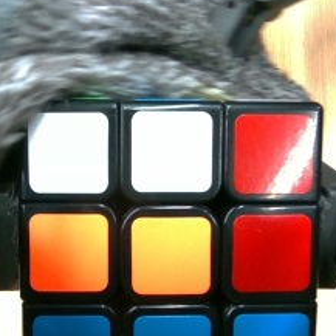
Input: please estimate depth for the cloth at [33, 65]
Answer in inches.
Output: 3.0 in
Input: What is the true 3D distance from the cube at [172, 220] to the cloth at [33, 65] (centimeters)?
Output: 4.9 cm
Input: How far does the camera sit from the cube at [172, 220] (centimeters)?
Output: 7.3 cm
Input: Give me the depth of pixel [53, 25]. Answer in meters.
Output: 0.078 m
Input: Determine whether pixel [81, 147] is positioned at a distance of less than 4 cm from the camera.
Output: no
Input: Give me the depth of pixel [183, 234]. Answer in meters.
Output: 0.073 m
